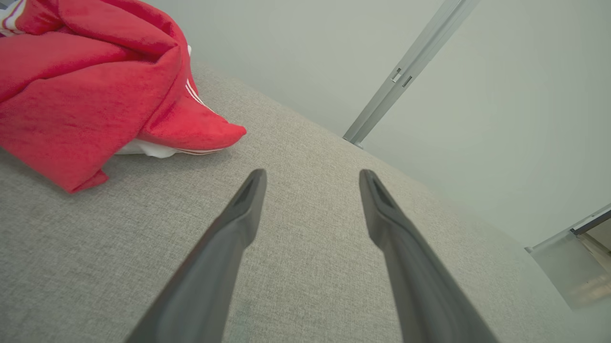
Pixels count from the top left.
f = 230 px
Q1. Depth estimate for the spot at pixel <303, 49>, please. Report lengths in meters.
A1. I'd say 0.614 m.

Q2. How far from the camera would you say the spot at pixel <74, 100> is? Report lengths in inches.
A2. Depth: 5.1 in.

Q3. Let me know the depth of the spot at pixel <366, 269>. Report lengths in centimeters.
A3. Around 22.8 cm.

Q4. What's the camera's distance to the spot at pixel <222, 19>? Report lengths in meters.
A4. 0.578 m.

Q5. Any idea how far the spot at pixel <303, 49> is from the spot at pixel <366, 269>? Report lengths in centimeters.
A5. The distance is about 56.4 cm.

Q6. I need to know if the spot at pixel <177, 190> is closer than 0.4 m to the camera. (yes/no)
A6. Yes.

